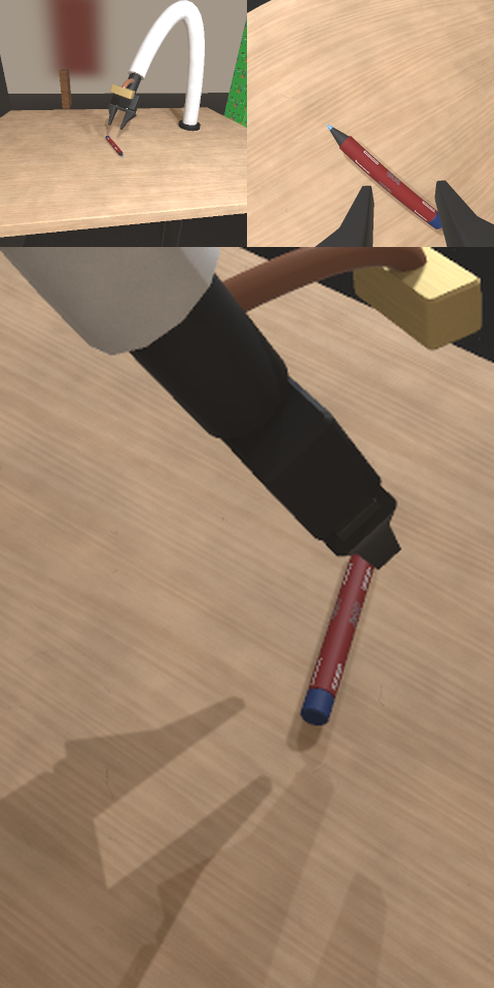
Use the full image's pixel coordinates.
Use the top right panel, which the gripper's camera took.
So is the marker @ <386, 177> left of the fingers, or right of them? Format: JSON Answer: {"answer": "left"}
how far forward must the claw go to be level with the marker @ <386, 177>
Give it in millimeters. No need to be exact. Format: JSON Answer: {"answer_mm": 50}
